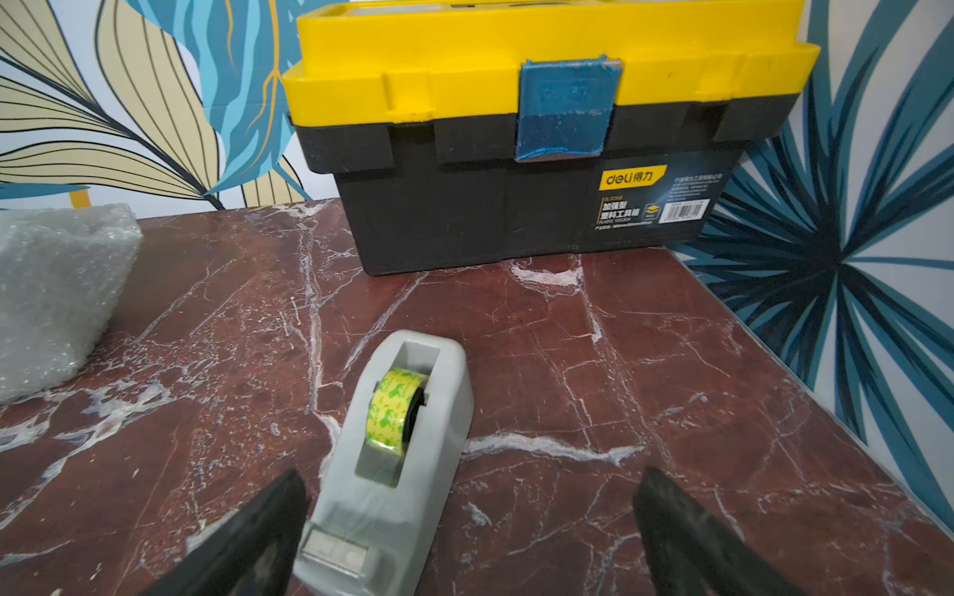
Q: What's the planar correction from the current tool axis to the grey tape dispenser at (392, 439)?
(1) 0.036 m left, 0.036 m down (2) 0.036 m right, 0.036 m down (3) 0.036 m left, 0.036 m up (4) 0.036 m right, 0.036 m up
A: (1) 0.036 m left, 0.036 m down
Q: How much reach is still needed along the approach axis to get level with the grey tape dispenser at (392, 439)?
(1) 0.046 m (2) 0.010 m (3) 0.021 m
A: (1) 0.046 m
